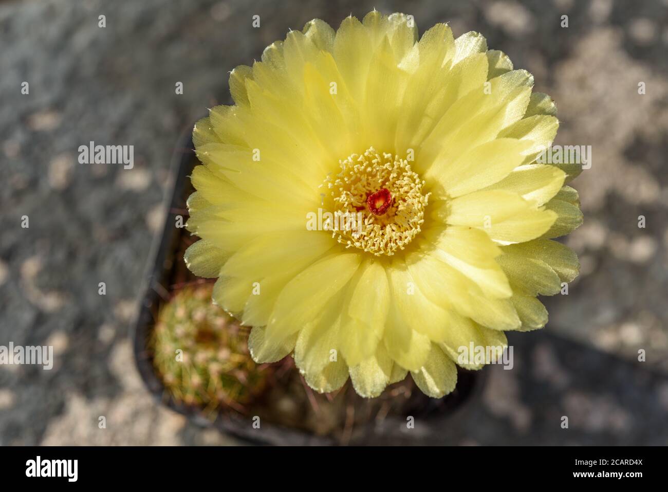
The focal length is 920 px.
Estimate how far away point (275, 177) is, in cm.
12.3
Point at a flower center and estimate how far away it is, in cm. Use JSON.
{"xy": [376, 202], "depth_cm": 13.5}
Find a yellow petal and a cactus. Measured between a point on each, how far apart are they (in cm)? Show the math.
Yellow petal: pixel (498, 215), depth ≈ 11.8 cm
Cactus: pixel (204, 352), depth ≈ 14.3 cm
Difference in the image plane ≈ 4.6 cm
Depth difference = 14.3 - 11.8 = 2.5 cm
Total distance = √(difference in the image plane² + depth difference²) = √(4.6² + 2.5²) = 5.2 cm
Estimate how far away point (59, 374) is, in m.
0.184
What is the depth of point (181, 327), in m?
0.143
